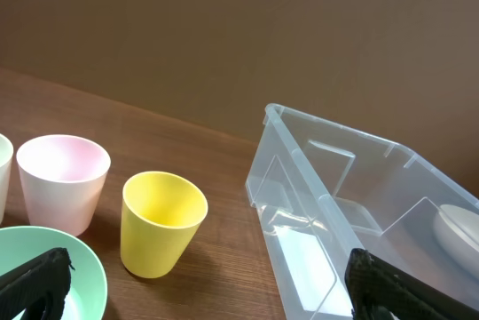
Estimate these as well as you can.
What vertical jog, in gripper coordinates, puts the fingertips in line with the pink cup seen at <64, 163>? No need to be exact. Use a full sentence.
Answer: The up/down move of the end effector in its own frame that lines it up with the pink cup seen at <64, 163> is 6 centimeters down.
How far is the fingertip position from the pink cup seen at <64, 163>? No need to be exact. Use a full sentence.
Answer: Right now, the pink cup seen at <64, 163> is 25 centimeters from the gripper tips.
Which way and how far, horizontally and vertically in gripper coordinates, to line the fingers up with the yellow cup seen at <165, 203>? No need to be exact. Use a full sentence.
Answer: To line the gripper up with the yellow cup seen at <165, 203> in its own frame, it should move 5 centimeters to the left and 10 centimeters down.
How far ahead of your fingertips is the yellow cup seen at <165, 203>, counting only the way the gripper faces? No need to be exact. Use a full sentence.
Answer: The forward distance from the fingertips along the approach axis to the yellow cup seen at <165, 203> is 18 centimeters.
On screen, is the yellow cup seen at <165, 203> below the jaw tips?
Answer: No.
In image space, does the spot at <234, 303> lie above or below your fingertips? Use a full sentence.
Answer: In the picture, the spot at <234, 303> is below the fingertips.
